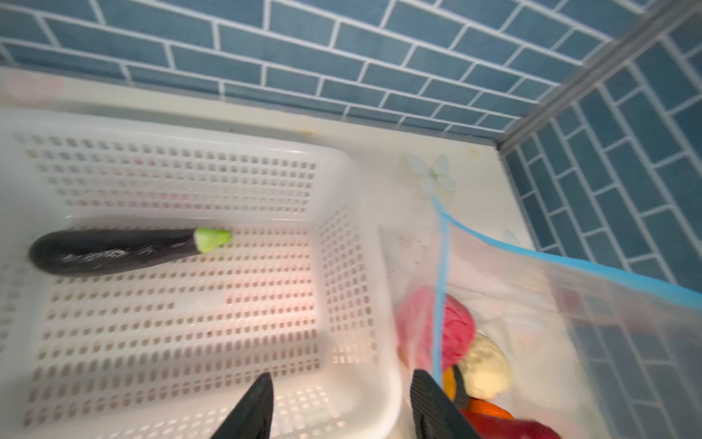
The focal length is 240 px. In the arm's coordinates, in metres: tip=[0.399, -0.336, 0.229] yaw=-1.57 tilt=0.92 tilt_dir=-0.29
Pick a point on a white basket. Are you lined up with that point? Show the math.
White basket: pixel (135, 354)
Spot straight below the gripper: (271, 363)
Offset right in the picture ≈ -0.133 m
Offset up in the picture ≈ 0.010 m
Picture right, in the arm's axes = (cos(yaw), sin(yaw)) = (cos(-1.57), sin(-1.57)) = (0.001, -1.000)
Picture up, in the arm's axes = (-sin(yaw), cos(yaw)) = (1.000, 0.001)
Move = offset right × picture right + offset up × picture up = -0.133 × (0.001, -1.000) + 0.010 × (1.000, 0.001) = (0.010, 0.133) m
New position = tip + move = (0.399, -0.336) + (0.010, 0.133) = (0.409, -0.203) m
Distance to move = √(0.010² + 0.133²) = 0.133 m
Lined up (within 0.02 m)? 0.133 ≥ 0.02, so no
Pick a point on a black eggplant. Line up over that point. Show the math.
Black eggplant: pixel (76, 253)
Spot straight below the gripper: (271, 363)
Offset right in the picture ≈ -0.190 m
Offset up in the picture ≈ 0.091 m
Picture right, in the arm's axes = (cos(yaw), sin(yaw)) = (cos(-1.57), sin(-1.57)) = (0.001, -1.000)
Picture up, in the arm's axes = (-sin(yaw), cos(yaw)) = (1.000, 0.001)
Move = offset right × picture right + offset up × picture up = -0.190 × (0.001, -1.000) + 0.091 × (1.000, 0.001) = (0.091, 0.190) m
New position = tip + move = (0.399, -0.336) + (0.091, 0.190) = (0.490, -0.146) m
Distance to move = √(0.091² + 0.190²) = 0.211 m
Lined up before the move (within 0.02 m)? 0.211 ≥ 0.02, so no
